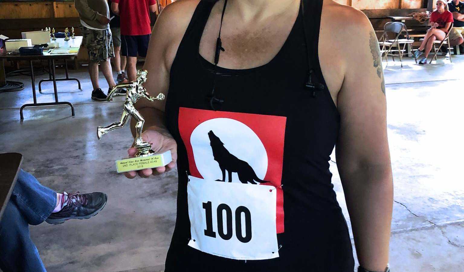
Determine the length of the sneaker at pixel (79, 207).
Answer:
Approx. 0.27 metres
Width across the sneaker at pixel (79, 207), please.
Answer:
Approx. 0.11 metres
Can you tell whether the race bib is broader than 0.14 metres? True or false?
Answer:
True
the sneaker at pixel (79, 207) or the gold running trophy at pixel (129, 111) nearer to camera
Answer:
The gold running trophy
